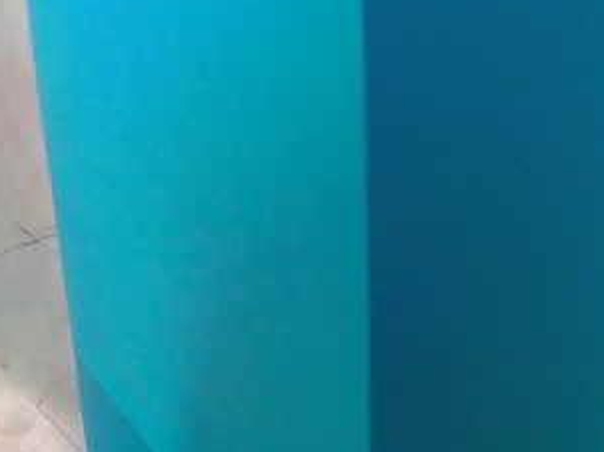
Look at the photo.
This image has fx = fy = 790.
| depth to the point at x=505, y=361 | 8.3 centimeters |
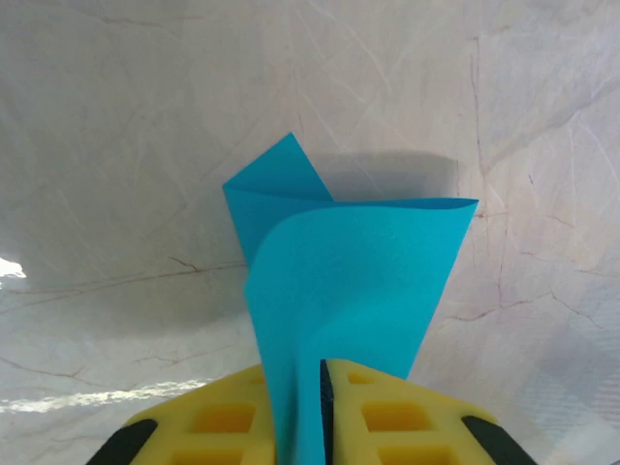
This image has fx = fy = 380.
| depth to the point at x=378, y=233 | 11.1 centimeters |
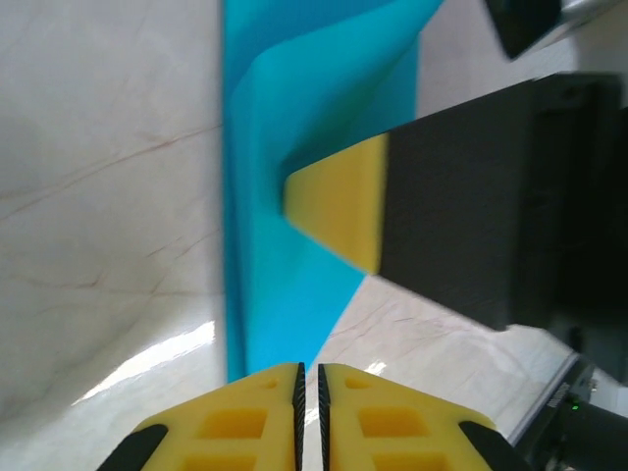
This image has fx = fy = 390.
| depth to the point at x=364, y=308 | 16.3 centimeters |
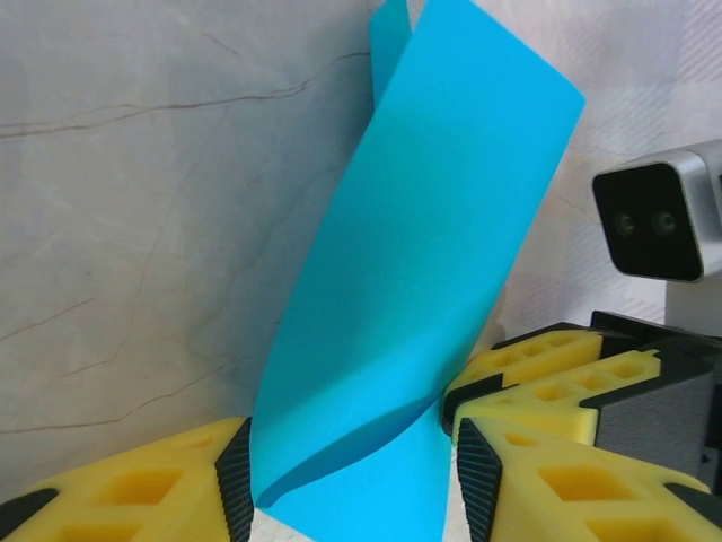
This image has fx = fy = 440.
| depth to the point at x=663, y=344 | 13.9 centimeters |
